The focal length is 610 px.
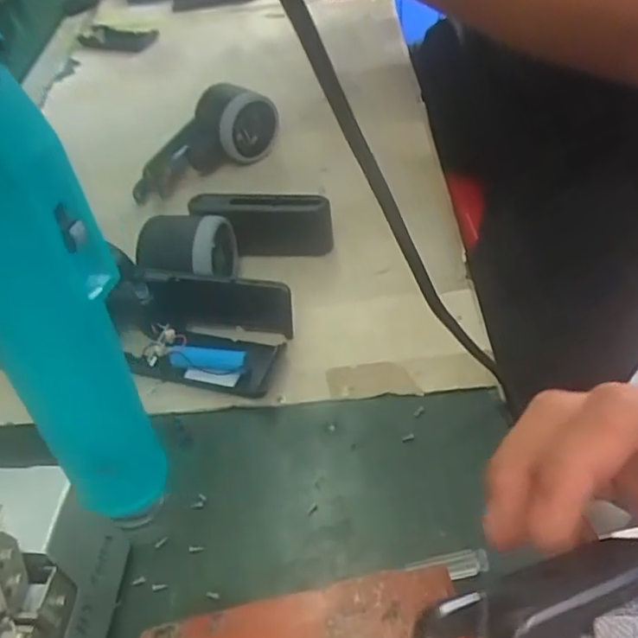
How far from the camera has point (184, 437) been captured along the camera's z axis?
36.0 centimetres

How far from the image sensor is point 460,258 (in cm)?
43.6

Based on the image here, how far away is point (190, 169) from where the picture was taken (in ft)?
1.75

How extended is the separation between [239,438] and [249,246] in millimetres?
155

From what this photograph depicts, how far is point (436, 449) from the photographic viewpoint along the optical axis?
335 mm

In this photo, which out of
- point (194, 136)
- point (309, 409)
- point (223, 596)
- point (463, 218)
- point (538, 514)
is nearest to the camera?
point (538, 514)

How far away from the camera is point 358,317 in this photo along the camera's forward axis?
412 mm

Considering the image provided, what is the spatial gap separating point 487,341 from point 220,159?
292mm

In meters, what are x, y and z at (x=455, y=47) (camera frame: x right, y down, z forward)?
(0.166, -0.331, 0.743)

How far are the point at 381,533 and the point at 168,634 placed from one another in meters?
0.11

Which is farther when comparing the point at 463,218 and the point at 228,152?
the point at 463,218

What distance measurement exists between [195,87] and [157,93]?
0.291 ft

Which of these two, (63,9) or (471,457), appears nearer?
(471,457)

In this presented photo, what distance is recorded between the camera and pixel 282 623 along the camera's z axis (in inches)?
9.63

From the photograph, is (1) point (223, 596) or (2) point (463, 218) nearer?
(1) point (223, 596)

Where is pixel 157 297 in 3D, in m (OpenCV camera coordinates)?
(-0.104, -0.014, 0.393)

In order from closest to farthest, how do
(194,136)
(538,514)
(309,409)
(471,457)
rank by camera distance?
(538,514)
(471,457)
(309,409)
(194,136)

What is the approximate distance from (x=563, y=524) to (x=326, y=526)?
155mm

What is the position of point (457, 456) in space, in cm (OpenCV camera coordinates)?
(7.5, 7.4, 33.0)

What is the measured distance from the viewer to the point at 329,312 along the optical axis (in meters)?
0.42

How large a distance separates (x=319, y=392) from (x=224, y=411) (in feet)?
0.19

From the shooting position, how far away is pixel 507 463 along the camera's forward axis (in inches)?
8.15

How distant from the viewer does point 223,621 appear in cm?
24.7
